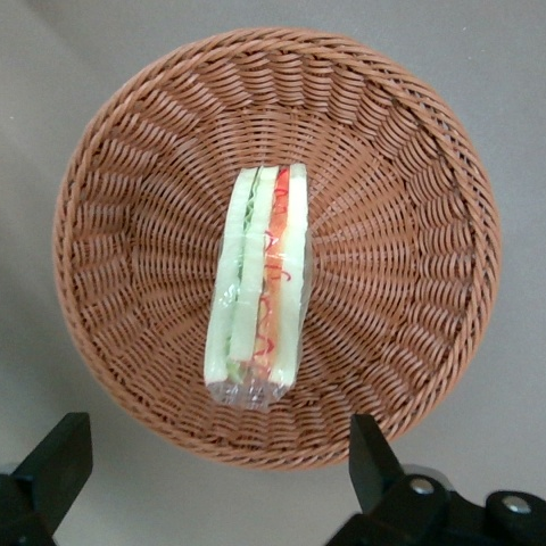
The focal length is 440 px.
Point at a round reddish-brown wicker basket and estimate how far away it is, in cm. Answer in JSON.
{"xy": [407, 205], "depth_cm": 30.9}
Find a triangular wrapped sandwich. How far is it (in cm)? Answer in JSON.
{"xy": [259, 286], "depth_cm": 24.1}
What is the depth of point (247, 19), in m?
0.309
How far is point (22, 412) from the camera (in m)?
0.399
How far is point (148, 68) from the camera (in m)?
0.272
